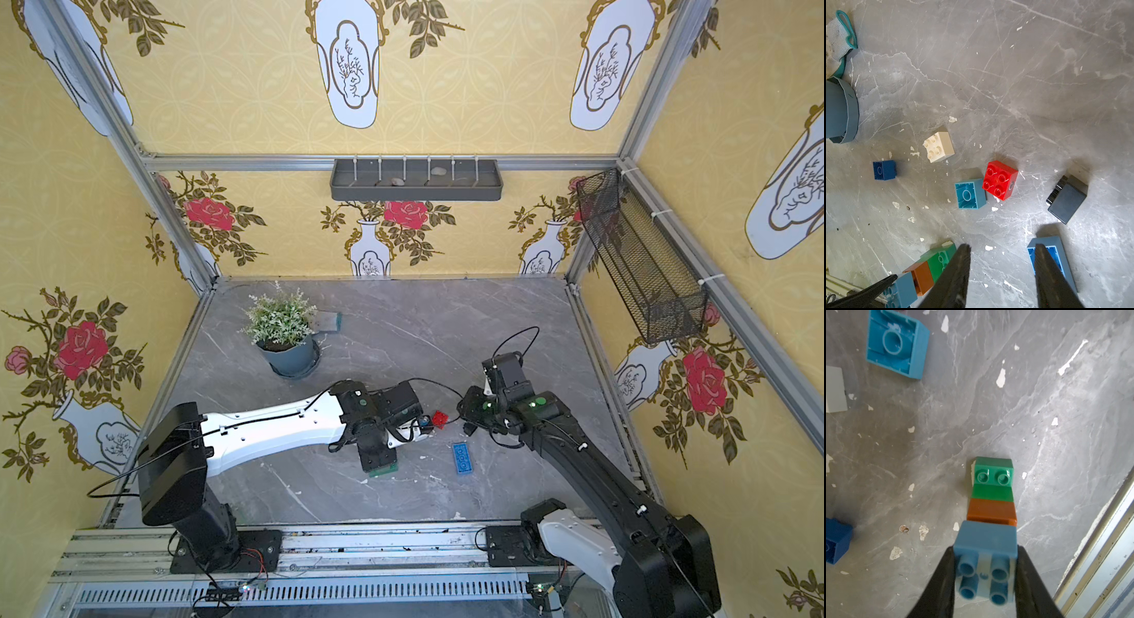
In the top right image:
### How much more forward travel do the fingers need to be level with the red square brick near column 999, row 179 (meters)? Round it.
0.10 m

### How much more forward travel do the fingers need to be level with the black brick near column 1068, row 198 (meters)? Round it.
0.06 m

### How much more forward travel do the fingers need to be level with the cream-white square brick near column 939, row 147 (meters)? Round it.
0.15 m

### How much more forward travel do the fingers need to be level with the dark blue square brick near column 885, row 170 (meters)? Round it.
0.20 m

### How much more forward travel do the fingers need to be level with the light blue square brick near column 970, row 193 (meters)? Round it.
0.11 m

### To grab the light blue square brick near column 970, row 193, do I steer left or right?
left

